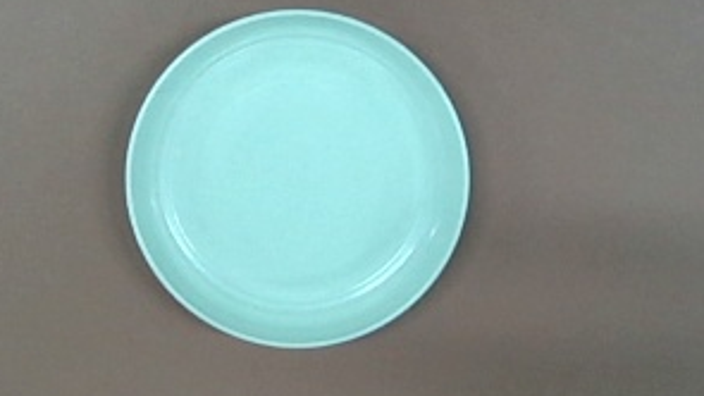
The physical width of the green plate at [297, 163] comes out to 19.9 centimetres.
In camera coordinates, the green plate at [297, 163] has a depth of 55.4 centimetres.
